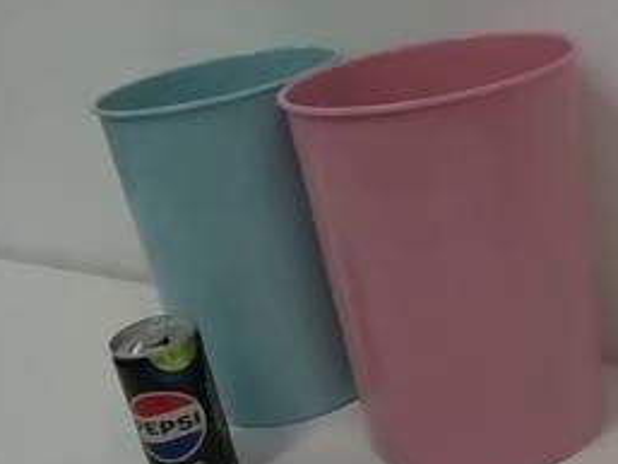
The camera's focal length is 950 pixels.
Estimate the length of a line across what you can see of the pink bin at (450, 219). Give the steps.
True size ≈ 14.1 cm
Opposite edges: (330, 271), (587, 250)
Size in the image = sqrt((587 - 330)^2 + (271 - 250)^2) = 258 px
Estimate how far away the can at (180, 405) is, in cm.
54.6
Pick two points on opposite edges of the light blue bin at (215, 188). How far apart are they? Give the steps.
True size ≈ 26.3 cm
Opposite edges: (209, 61), (282, 422)
Size in the image = sqrt((282 - 209)^2 + (422 - 61)^2) = 368 px
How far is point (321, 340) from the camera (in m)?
0.622
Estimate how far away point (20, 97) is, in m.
0.929
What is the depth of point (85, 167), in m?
0.914
